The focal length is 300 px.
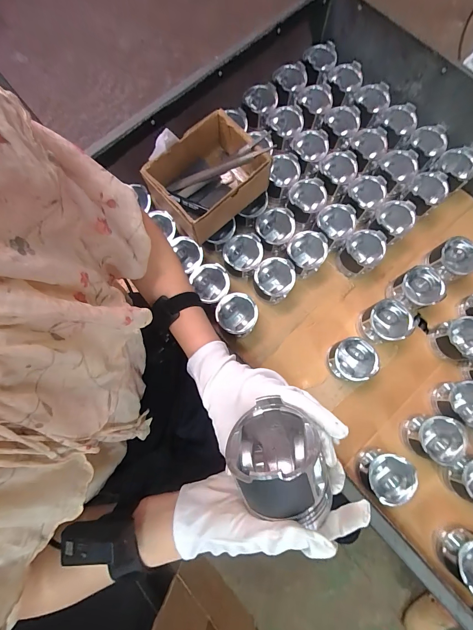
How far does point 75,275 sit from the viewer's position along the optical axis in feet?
0.69

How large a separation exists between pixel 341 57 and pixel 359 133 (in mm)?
218

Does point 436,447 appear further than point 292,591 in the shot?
No

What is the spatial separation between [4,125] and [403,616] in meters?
1.46

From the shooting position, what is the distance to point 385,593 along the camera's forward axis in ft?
3.19

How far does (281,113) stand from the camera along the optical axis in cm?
69.8

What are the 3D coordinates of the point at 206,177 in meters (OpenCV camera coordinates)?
(-0.060, -0.272, 0.592)

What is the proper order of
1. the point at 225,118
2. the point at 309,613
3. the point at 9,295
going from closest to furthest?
the point at 9,295 < the point at 225,118 < the point at 309,613

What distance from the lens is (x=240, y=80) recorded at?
0.63m

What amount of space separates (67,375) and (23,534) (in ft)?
0.42

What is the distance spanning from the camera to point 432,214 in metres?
0.73

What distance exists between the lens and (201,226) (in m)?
0.56

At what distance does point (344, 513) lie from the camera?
253mm

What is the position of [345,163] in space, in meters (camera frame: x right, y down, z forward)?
(0.245, -0.339, 0.671)

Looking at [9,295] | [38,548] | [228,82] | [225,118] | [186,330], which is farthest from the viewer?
[228,82]

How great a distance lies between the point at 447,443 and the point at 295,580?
0.74 meters

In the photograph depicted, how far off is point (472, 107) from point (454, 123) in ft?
0.12

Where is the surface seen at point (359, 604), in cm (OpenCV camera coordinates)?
(40.0, 94.2, 97.4)

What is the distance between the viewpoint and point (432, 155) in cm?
68.3

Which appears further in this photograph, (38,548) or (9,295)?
(38,548)

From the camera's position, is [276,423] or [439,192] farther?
[439,192]

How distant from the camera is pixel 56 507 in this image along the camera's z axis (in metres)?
0.23

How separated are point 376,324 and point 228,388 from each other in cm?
41.6
